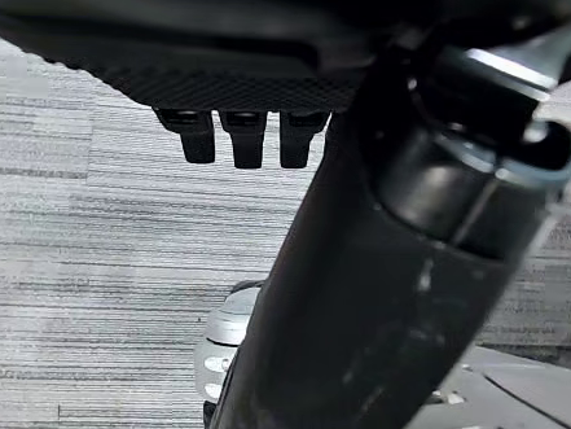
[request] What depth does the camera see pixel (260, 217) at?
[reply] Close to 645 millimetres.
[request] What depth does the camera see pixel (377, 271) at?
[reply] Close to 63 millimetres.
[request] What depth does the camera see pixel (470, 427) at?
[reply] Close to 101 millimetres.
[request] What depth does the camera see pixel (334, 344) at?
[reply] Close to 72 millimetres.
[request] What depth does the camera see pixel (237, 250) at?
[reply] Close to 628 millimetres.
